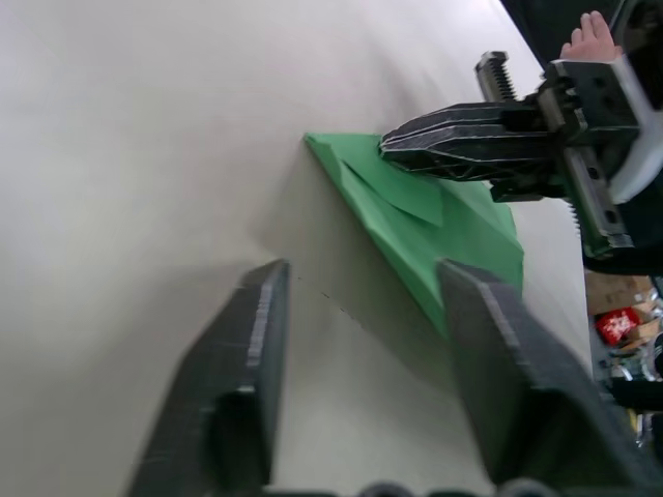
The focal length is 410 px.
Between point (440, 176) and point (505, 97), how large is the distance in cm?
6.2

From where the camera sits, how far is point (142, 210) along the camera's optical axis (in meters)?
0.104

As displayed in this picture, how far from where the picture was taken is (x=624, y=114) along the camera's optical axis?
16.2cm

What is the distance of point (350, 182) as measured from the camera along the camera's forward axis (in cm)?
14.9

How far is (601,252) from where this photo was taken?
160 mm

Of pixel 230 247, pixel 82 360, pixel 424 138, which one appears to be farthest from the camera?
pixel 424 138

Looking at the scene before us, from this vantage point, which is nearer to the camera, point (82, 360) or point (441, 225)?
point (82, 360)

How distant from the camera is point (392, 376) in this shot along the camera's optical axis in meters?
0.137

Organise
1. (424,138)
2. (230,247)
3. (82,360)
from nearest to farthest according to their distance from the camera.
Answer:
(82,360), (230,247), (424,138)

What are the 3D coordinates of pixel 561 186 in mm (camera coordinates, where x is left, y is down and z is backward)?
(-107, -28, -189)

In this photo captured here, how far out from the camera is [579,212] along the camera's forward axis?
0.542 feet

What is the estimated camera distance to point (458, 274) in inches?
3.39

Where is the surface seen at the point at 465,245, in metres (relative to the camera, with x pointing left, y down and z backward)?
(-0.060, -0.001, -0.182)

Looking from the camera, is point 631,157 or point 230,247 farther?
point 631,157

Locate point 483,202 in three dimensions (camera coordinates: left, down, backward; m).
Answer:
(-0.083, -0.025, -0.222)

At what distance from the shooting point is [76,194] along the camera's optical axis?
9.6cm

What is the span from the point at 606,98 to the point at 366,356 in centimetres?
14.4

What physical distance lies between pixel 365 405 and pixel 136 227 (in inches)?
3.27

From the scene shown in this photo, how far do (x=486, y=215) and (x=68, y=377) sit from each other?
0.190m

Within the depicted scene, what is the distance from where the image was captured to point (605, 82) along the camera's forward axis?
0.549 feet

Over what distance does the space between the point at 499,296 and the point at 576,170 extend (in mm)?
121

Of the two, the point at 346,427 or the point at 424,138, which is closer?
the point at 346,427

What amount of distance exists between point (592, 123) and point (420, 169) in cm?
6.8
